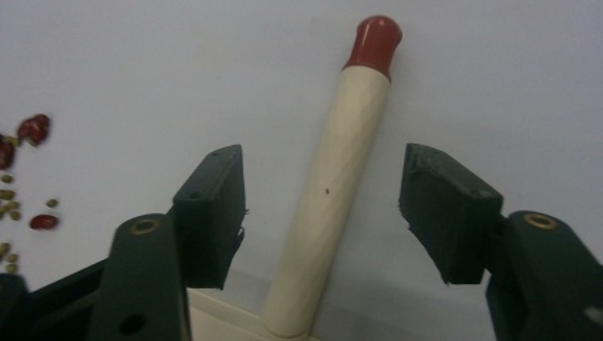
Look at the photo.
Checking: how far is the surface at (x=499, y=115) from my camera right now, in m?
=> 0.144 m
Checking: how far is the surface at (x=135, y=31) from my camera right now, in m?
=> 0.185 m
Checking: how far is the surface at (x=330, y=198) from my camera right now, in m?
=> 0.125 m
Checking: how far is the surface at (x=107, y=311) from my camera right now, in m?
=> 0.049 m
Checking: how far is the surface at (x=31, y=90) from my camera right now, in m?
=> 0.183 m
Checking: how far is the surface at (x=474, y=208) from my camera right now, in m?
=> 0.071 m
